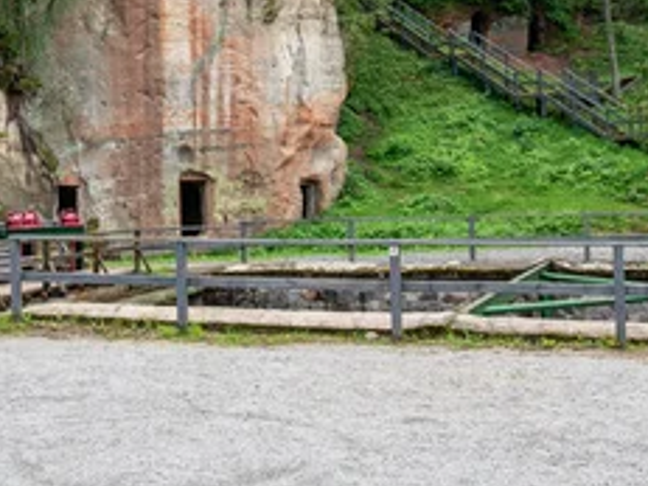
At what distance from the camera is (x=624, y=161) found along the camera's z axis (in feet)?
98.0

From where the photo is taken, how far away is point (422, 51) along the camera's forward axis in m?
36.5

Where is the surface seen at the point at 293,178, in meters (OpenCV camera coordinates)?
(-0.94, -1.96, 27.31)

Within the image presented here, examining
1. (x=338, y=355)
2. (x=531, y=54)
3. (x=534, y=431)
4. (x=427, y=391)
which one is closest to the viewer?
(x=534, y=431)

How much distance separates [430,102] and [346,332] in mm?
23123

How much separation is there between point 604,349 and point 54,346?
20.5 ft

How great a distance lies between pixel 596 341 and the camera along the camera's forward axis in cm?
1065

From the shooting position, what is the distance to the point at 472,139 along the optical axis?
31314 millimetres

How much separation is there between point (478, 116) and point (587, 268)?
15808 mm

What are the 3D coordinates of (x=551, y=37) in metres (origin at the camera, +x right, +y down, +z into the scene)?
(9.88, -9.00, 40.09)

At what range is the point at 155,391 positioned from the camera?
327 inches

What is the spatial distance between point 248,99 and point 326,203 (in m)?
4.21

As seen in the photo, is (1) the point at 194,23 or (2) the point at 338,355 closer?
(2) the point at 338,355

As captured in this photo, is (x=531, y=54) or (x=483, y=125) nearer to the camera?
(x=483, y=125)

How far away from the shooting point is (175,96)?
24.9 metres

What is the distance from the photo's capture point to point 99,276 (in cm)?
1207

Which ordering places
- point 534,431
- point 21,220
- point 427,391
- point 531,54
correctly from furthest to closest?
1. point 531,54
2. point 21,220
3. point 427,391
4. point 534,431

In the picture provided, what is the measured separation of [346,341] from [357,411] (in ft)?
12.1

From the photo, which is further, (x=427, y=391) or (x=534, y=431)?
(x=427, y=391)

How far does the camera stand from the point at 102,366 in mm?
9568

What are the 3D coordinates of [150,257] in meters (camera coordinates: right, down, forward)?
(-4.37, 0.31, 22.99)

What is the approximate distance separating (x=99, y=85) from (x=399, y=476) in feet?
67.7

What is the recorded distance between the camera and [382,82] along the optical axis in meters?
34.0
